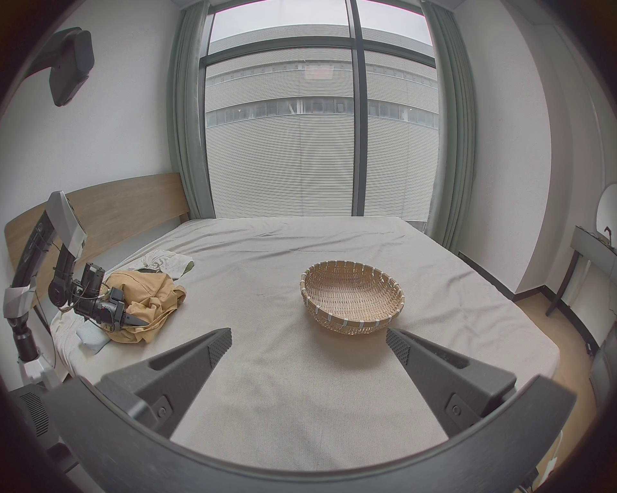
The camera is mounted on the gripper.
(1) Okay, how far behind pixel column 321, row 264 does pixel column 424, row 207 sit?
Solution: 79.1 centimetres
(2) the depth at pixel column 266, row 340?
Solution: 35.5 centimetres
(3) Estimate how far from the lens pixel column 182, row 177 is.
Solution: 123.6 centimetres
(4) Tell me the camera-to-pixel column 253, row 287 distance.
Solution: 54.3 centimetres
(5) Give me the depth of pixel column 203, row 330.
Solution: 37.3 centimetres
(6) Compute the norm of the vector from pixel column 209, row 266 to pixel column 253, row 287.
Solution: 27.5 centimetres
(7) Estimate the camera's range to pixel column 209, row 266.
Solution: 66.0 centimetres
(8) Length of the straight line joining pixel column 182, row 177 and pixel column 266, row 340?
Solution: 161.8 centimetres
